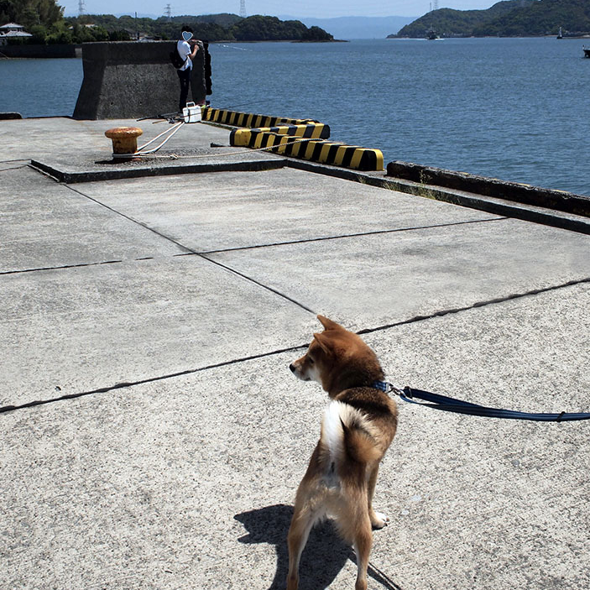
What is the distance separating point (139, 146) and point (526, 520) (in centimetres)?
1219

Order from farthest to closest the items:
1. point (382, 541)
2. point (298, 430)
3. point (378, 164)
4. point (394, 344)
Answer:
point (378, 164), point (394, 344), point (298, 430), point (382, 541)

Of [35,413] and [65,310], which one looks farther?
[65,310]

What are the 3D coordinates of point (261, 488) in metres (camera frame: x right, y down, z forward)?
(-0.14, 0.80, 3.28)

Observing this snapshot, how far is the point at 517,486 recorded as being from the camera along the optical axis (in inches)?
130

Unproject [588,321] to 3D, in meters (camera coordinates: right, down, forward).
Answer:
(1.93, 0.18, 5.17)

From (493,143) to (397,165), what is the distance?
19.6 metres

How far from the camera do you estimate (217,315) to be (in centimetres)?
530

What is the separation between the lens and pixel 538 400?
4059 millimetres

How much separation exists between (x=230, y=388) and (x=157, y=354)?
0.67m

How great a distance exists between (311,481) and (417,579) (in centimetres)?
59

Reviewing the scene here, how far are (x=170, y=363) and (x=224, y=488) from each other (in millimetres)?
1371

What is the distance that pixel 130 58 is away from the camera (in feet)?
63.7

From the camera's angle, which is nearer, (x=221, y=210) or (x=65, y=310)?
(x=65, y=310)

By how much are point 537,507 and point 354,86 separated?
62.6 metres

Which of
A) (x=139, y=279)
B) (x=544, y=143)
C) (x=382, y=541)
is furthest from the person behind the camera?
(x=544, y=143)

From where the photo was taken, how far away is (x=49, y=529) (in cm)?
299

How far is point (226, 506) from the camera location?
10.3 feet

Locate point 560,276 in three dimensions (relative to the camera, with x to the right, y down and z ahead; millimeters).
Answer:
(2071, -144, 6152)

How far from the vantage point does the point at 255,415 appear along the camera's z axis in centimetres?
388

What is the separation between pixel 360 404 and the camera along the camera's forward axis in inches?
109

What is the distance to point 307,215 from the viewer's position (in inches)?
338

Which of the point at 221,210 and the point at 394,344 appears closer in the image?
the point at 394,344
